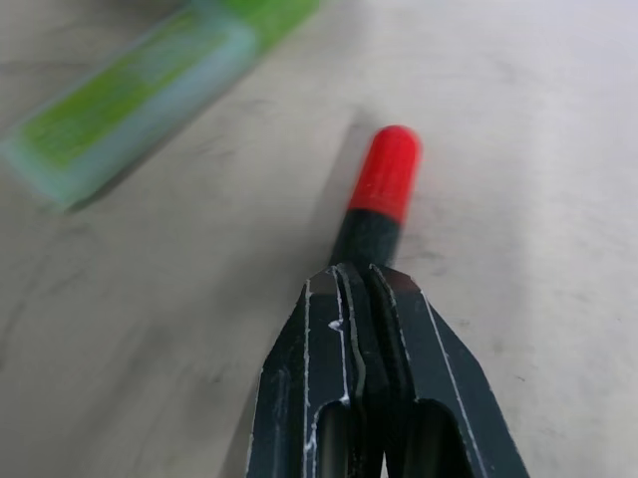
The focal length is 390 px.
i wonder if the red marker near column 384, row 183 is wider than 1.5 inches no
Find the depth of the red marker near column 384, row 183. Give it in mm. 105 millimetres from the camera.
